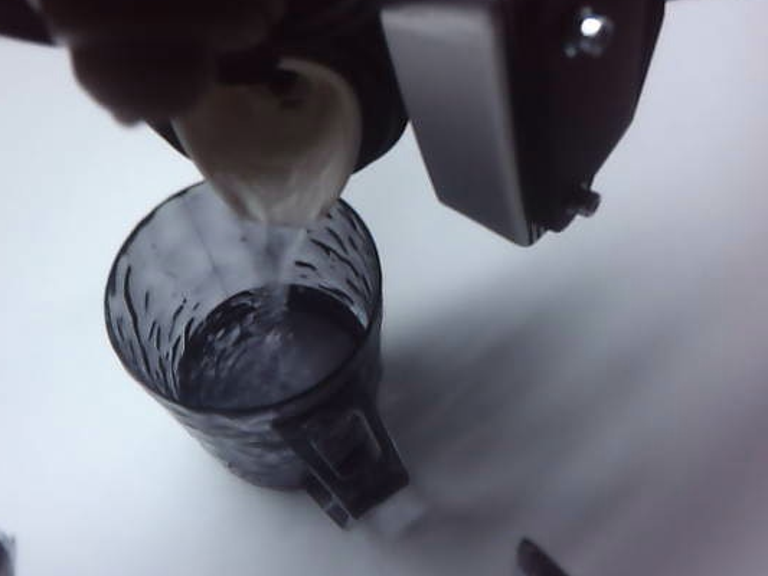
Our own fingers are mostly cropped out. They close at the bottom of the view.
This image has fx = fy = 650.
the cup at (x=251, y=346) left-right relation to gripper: Left
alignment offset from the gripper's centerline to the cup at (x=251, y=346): Left: 2 centimetres and down: 6 centimetres
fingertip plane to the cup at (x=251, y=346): 15 centimetres
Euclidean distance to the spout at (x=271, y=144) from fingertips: 8 centimetres
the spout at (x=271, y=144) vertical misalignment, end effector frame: Up: 4 centimetres
